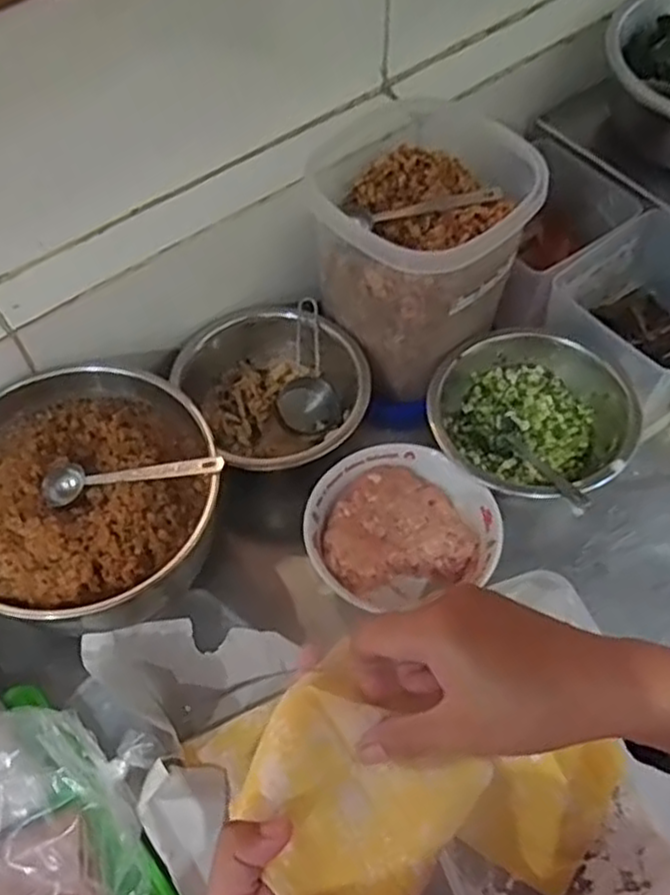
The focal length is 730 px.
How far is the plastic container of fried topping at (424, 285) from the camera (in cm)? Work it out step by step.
Edge pixels: (421, 100), (421, 399)
Actual size ~ 25.5 cm
Size in pixels = 399 - 100 = 299 px
Depth = focal length * actual size / size in pixels = 730 * 25.5 / 299 = 62.3 cm
